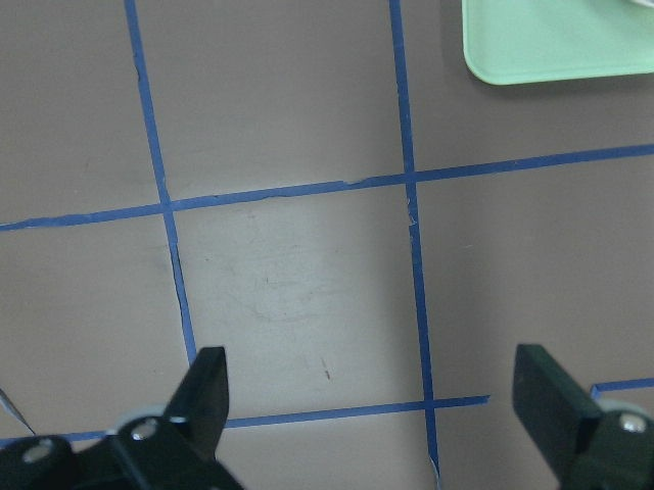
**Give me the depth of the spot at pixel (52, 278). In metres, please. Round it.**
0.49 m

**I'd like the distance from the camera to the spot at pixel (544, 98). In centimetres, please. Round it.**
44 cm

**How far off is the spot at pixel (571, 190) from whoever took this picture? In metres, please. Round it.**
0.46 m

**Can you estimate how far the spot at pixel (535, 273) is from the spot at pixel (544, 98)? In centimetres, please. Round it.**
17 cm

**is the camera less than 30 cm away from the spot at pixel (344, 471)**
no

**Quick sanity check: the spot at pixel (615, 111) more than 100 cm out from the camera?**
no

